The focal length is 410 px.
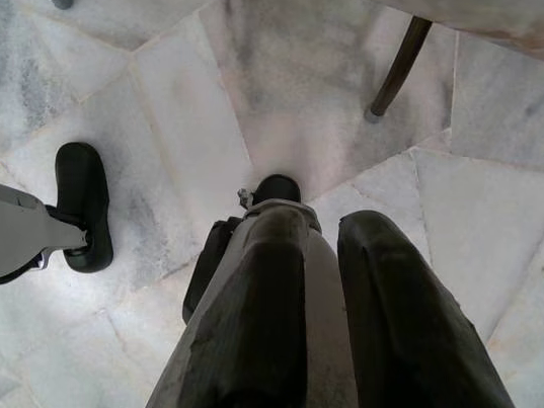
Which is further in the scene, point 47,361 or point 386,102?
point 47,361

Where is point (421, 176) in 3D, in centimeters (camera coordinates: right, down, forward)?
(22.7, -4.2, 60.2)

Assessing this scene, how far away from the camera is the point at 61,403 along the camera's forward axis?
0.698m

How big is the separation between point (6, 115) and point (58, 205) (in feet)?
0.547

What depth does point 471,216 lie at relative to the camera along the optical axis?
1.992 feet

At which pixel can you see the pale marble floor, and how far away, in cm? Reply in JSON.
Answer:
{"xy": [169, 114], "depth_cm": 61.3}

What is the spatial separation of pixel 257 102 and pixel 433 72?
0.261 m

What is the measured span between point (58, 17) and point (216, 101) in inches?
10.16

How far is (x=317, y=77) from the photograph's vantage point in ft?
1.934

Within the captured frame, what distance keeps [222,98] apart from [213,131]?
0.164 feet

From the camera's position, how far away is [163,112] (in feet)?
2.010

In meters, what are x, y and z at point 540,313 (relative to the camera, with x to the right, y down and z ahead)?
(0.428, 0.174, 0.624)

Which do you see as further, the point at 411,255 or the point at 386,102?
the point at 386,102

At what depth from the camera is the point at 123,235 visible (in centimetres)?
64.9

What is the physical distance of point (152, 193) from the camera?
0.635 m

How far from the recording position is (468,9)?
276 millimetres

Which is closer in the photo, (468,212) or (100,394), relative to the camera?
(468,212)

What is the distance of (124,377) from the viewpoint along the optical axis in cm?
68.3
